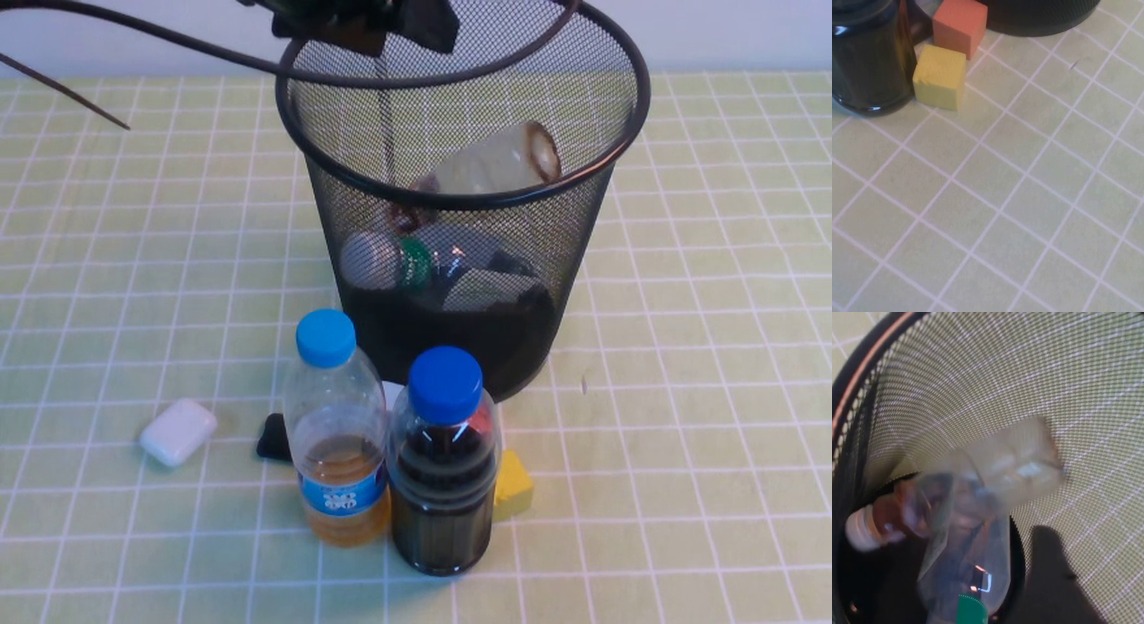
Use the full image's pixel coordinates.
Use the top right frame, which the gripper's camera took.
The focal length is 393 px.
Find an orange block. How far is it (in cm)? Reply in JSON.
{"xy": [960, 25], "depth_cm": 34.1}
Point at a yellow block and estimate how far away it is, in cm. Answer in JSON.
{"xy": [939, 76], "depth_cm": 32.0}
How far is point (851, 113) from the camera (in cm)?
33.2
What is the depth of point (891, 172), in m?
0.322
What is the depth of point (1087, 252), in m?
0.329
